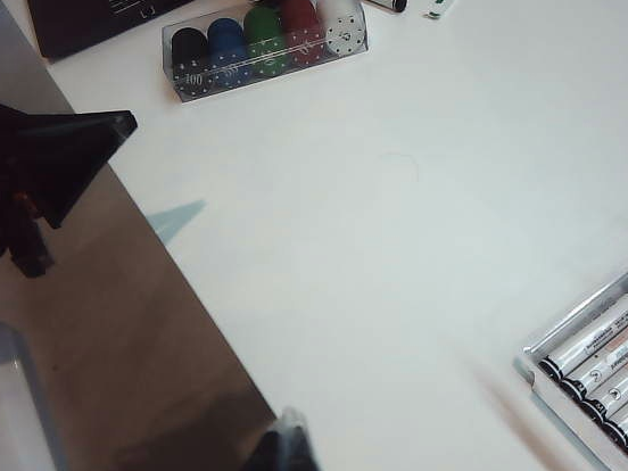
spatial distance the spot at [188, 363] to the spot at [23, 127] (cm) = 92.5
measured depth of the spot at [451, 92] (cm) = 47.8
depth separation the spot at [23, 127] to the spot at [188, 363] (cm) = 85.0
